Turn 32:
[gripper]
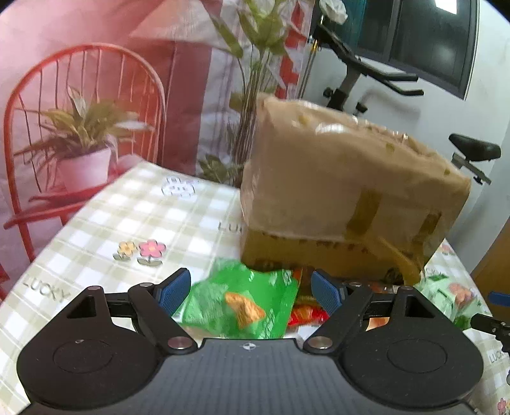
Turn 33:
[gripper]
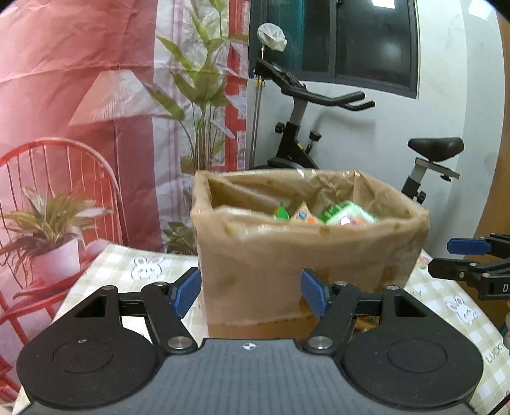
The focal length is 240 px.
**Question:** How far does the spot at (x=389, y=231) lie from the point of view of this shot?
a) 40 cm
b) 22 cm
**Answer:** b

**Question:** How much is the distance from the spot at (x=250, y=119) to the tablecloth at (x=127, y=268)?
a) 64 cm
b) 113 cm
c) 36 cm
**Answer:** b

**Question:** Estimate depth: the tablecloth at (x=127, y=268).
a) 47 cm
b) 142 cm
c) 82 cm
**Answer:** a

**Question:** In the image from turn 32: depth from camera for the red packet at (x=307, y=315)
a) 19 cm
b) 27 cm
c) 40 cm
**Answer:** b

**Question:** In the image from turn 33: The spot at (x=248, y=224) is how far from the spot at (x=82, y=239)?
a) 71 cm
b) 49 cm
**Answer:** b

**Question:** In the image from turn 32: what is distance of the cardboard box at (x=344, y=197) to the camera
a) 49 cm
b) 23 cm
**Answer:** b

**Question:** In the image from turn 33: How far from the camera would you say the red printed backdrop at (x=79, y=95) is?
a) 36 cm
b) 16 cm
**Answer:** a

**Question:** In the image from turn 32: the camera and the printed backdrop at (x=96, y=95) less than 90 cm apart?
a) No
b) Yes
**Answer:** b

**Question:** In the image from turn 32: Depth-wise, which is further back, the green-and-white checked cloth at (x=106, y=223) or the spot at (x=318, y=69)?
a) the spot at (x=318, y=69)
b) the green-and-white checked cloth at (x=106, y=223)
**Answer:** a

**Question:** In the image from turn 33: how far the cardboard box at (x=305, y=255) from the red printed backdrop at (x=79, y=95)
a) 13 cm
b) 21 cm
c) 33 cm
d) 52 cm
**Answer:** d

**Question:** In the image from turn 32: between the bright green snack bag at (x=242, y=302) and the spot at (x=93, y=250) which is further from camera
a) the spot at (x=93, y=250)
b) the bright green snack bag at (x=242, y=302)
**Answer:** a

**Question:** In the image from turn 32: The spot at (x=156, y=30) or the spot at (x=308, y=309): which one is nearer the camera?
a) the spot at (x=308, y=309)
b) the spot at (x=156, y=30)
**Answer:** a

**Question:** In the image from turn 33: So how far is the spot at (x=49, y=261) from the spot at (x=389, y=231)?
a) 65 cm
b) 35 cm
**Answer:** a

